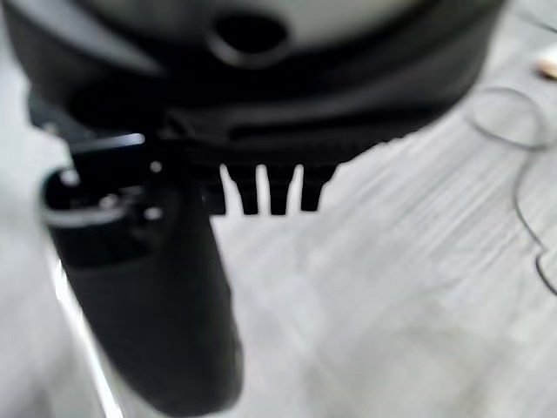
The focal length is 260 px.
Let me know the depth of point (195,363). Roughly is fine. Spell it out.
Seven centimetres.
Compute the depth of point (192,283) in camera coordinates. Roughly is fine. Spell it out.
Six centimetres.
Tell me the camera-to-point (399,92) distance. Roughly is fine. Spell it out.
Five centimetres.
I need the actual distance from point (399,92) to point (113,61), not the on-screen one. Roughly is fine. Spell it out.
Five centimetres.
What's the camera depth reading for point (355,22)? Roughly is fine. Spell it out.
Four centimetres.
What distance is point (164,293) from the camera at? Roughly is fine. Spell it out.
Six centimetres.
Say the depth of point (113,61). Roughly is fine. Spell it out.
Four centimetres.
